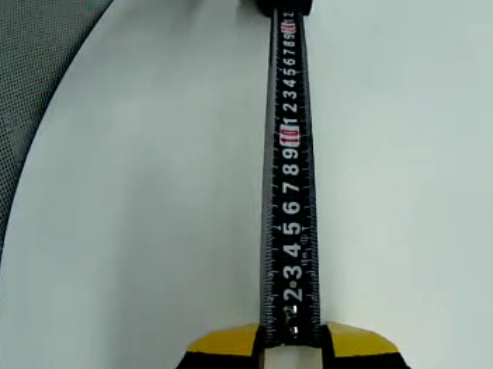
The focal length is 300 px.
Work out how far the tape measure at [291, 296] is from the camera's viewpoint. Round it. Answer in a sentence. -> The depth of the tape measure at [291, 296] is 11cm.
how wide is the tape measure at [291, 296], more than 3.6cm? Answer yes or no. -> no
